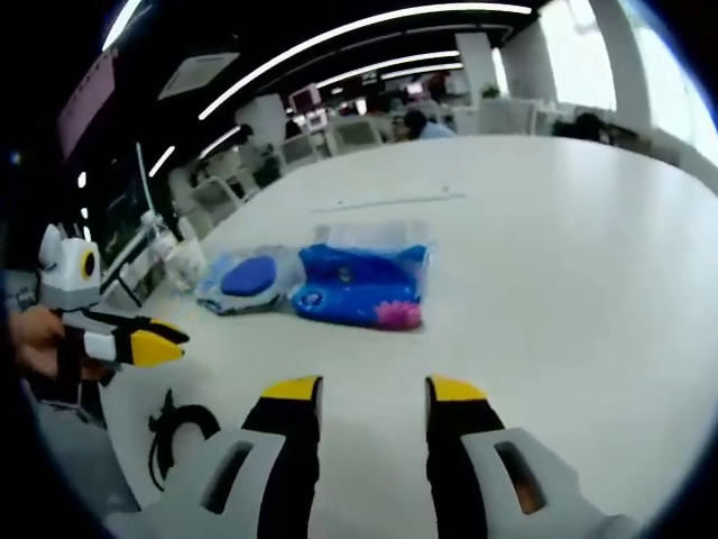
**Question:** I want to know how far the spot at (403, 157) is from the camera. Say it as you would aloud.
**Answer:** twenty-four inches

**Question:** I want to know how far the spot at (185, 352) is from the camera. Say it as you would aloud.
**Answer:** nine inches

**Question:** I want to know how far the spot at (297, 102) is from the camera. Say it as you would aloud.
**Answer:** one hundred five inches

